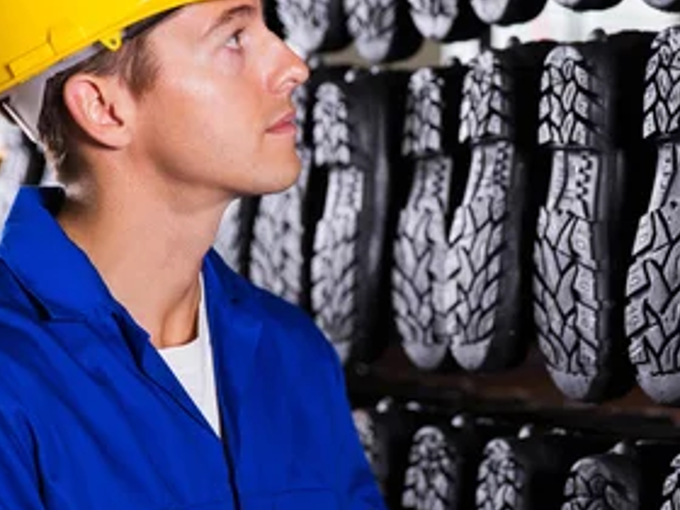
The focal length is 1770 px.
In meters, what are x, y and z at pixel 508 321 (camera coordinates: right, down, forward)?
(0.23, 0.09, 2.40)

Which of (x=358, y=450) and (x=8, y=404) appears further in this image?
(x=358, y=450)

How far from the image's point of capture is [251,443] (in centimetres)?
158

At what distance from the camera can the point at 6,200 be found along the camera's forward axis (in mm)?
3638

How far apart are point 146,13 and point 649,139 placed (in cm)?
77

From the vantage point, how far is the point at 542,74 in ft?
7.56

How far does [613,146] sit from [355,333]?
2.06 feet

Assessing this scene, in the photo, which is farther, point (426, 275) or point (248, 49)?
point (426, 275)

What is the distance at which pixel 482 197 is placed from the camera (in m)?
2.41

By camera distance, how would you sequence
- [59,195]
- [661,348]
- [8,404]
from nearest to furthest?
[8,404]
[59,195]
[661,348]

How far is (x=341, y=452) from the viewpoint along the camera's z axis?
1.73 metres

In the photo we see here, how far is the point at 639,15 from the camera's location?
395cm

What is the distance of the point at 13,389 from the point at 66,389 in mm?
53

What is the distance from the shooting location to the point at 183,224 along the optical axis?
1.62 meters

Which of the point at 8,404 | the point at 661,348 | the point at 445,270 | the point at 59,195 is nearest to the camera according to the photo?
the point at 8,404

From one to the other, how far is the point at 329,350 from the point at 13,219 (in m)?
0.37

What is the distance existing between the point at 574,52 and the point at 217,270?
0.72 meters

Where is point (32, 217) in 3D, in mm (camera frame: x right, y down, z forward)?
(-271, -33, 1557)

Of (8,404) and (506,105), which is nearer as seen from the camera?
(8,404)

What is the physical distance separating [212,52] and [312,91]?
117 cm

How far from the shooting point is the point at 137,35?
1600mm

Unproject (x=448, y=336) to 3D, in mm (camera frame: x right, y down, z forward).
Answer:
(154, 116, 2513)

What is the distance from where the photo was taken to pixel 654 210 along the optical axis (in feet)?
6.88
